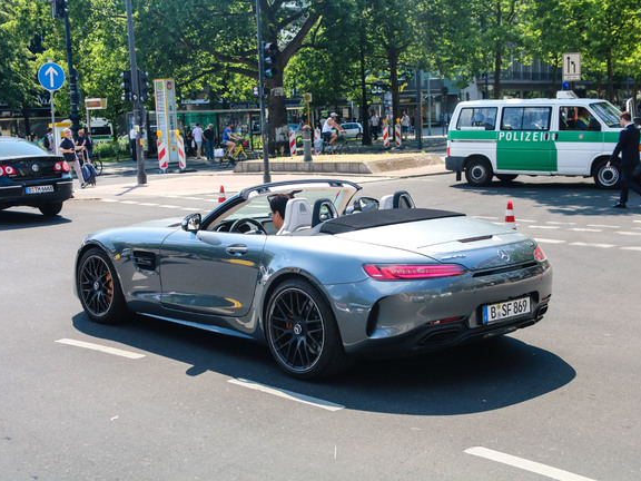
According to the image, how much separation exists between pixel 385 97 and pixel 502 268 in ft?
172

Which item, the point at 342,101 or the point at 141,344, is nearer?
the point at 141,344

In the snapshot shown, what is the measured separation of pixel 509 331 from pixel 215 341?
8.03 feet

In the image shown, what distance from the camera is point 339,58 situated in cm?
3927

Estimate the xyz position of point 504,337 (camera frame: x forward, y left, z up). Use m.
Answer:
(6.41, -1.44, -0.76)

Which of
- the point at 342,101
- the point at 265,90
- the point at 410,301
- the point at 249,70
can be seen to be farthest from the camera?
the point at 342,101

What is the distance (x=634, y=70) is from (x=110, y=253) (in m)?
60.6

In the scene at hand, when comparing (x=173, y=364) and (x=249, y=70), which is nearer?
(x=173, y=364)

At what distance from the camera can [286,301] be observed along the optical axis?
5419mm

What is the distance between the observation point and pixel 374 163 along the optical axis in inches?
977

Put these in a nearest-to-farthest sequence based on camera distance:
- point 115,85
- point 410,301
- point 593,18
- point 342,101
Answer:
1. point 410,301
2. point 593,18
3. point 115,85
4. point 342,101

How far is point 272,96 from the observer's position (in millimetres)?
35629

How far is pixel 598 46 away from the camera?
30533 millimetres

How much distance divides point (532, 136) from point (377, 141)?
3108cm

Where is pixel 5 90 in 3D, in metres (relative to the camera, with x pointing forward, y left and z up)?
(55.74, 21.63, 10.26)

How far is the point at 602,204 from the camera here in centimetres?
1602

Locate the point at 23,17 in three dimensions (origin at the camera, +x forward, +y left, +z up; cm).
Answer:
(4548, 1658, 1248)

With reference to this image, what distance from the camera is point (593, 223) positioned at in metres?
13.5

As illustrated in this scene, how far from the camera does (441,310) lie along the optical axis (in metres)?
4.91

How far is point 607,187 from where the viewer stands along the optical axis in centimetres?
1869

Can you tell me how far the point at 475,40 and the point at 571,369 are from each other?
115ft

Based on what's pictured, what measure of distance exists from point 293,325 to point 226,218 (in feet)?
4.32

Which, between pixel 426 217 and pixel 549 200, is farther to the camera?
pixel 549 200
